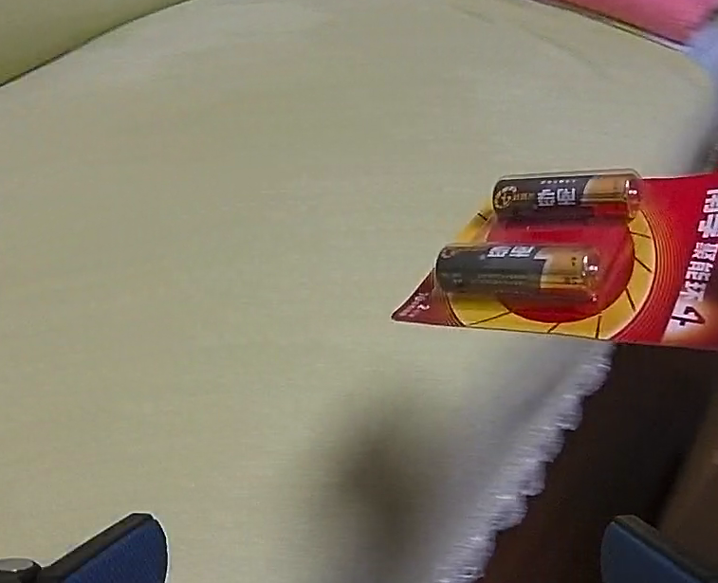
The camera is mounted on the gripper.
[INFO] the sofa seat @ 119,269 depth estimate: 45.5 cm
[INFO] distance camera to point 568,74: 73.7 cm
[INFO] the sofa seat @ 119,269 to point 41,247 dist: 6.9 cm
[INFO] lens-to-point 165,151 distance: 56.3 cm
